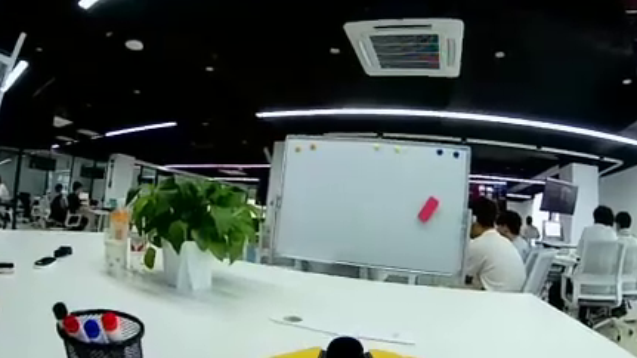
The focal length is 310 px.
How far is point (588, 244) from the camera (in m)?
1.985
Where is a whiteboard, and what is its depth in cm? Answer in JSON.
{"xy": [355, 193], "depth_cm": 145.1}
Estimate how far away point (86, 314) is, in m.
0.222
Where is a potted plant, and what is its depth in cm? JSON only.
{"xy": [197, 219], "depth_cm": 69.8}
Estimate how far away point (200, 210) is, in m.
0.706
